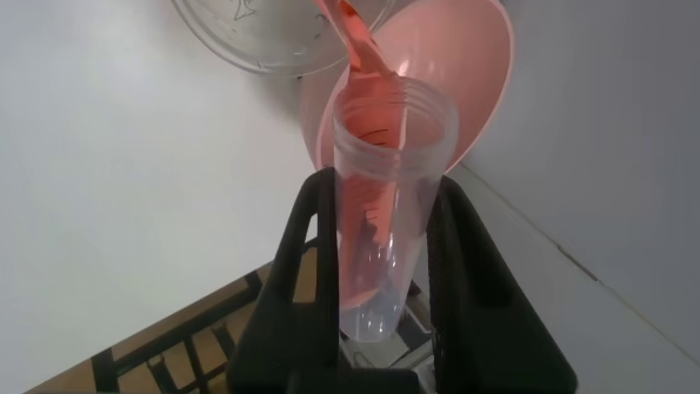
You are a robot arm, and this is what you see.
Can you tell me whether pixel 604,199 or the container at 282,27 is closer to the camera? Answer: container at 282,27
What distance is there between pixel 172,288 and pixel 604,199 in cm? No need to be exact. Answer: 37
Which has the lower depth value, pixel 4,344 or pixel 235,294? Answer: pixel 4,344
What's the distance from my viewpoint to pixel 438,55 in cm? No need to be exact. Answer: 28
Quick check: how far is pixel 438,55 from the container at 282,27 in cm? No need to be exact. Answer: 12
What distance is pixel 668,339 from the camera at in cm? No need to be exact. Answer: 32
